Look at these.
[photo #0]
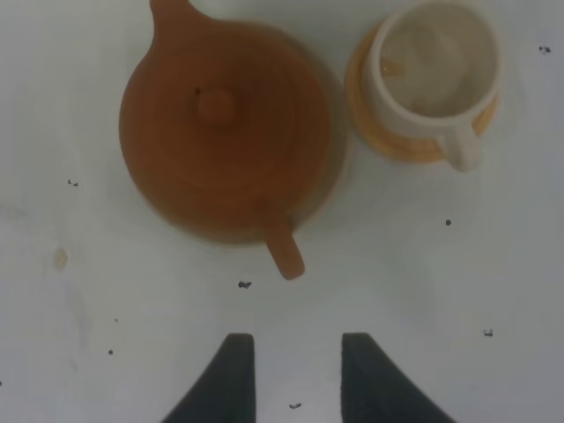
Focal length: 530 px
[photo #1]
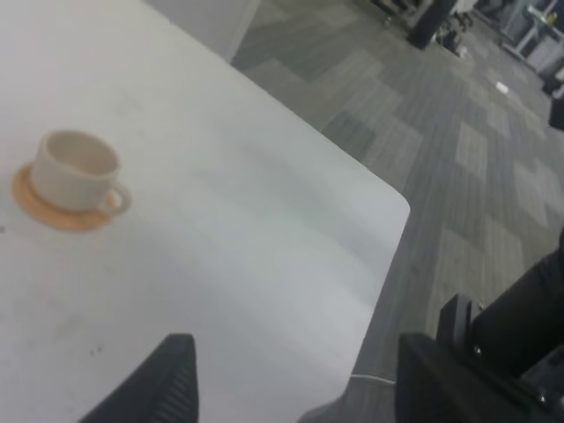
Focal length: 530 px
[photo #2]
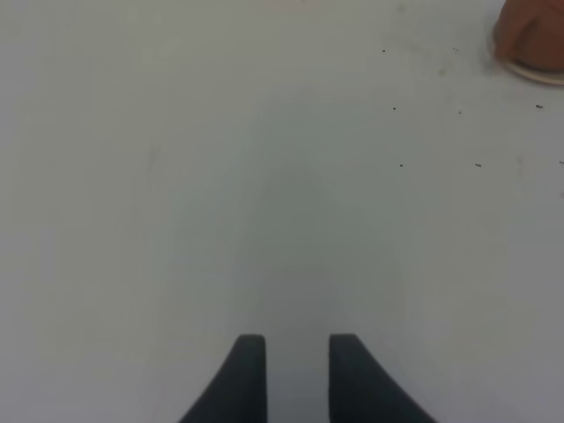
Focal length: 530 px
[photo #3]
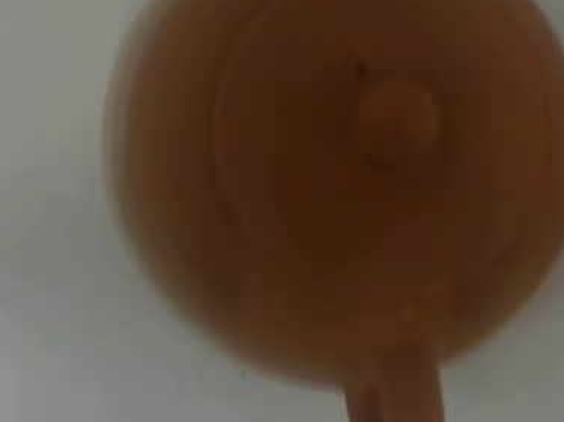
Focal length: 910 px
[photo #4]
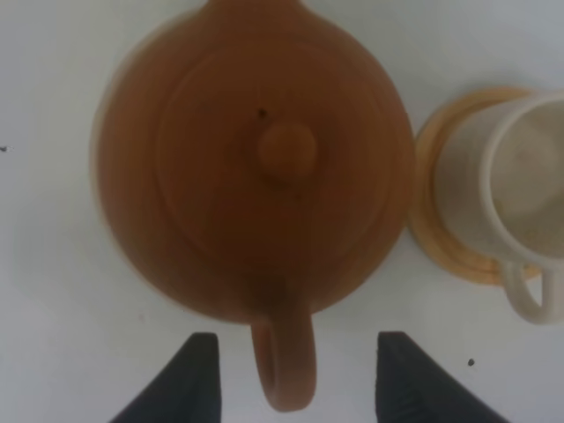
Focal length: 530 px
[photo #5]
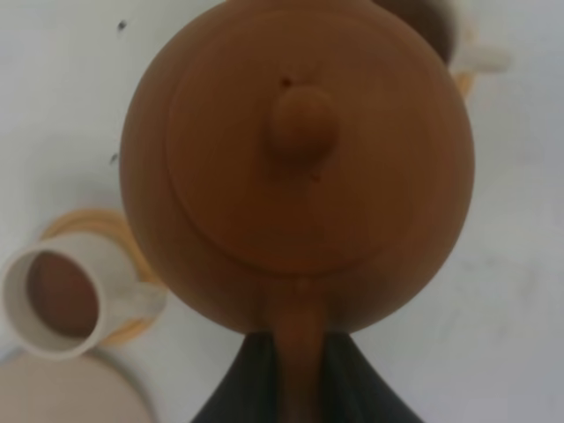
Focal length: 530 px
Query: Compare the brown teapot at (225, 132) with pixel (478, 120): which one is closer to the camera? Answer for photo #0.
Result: the brown teapot at (225, 132)
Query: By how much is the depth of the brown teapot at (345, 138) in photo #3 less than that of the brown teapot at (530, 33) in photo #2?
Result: 13.1 inches
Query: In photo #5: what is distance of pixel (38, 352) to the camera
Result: approximately 9.9 inches
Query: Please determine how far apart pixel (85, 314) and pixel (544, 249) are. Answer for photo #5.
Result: approximately 8.6 inches
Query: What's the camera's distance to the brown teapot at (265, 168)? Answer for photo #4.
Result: approximately 4.7 inches
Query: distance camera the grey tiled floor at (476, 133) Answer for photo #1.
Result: approximately 140.3 inches
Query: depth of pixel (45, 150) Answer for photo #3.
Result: approximately 8.4 inches
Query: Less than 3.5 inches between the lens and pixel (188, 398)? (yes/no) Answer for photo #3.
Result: no
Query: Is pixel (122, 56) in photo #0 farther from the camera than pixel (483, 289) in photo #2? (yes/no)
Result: no
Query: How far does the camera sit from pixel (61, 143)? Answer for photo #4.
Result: approximately 7.2 inches
